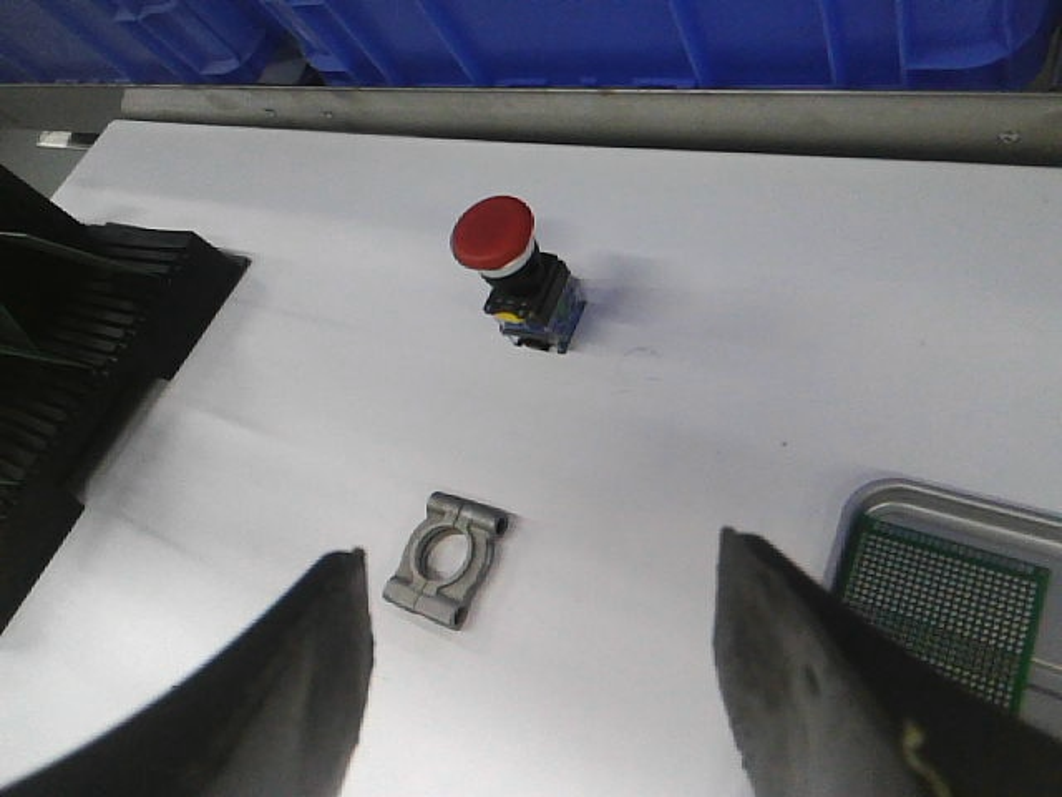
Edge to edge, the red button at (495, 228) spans 37 millimeters.
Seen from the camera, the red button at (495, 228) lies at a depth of 347 millimeters.
